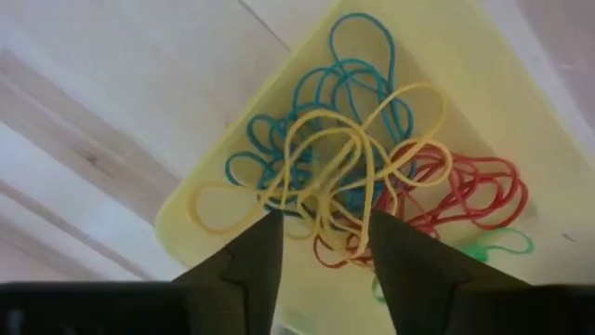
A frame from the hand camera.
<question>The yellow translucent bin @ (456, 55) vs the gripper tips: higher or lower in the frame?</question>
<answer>Higher</answer>
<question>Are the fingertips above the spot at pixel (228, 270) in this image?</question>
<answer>Yes</answer>
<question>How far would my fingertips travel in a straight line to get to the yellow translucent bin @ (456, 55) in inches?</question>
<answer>Roughly 4.2 inches</answer>
